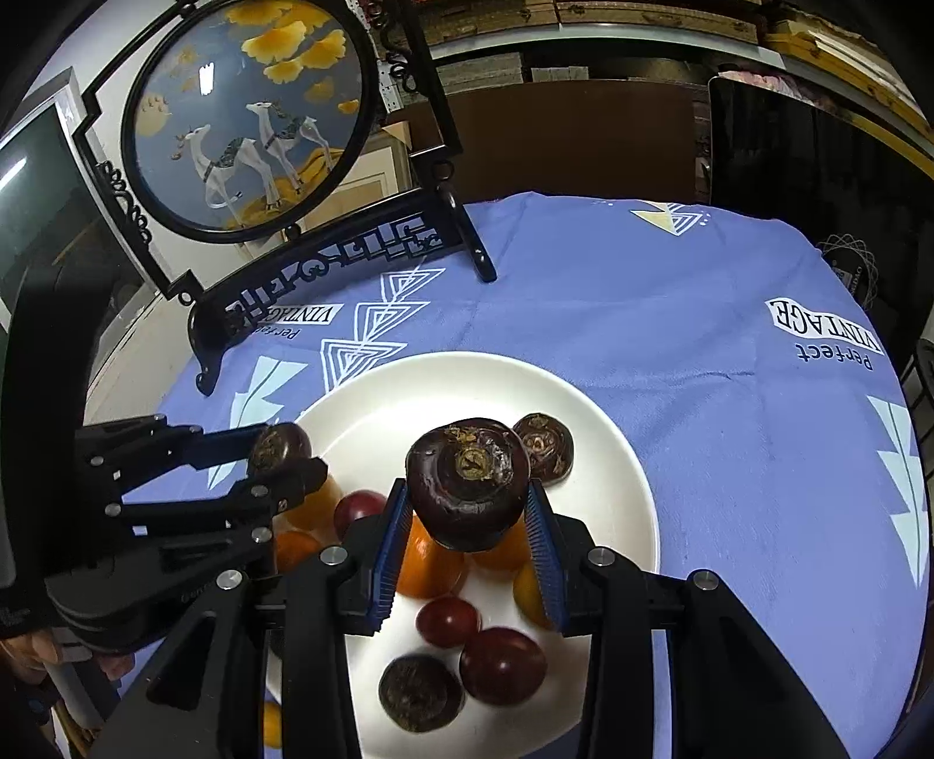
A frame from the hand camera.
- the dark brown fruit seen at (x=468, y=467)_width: 3.8 centimetres.
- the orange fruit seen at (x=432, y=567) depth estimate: 15.6 centimetres.
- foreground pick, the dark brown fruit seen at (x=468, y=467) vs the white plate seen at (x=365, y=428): The dark brown fruit.
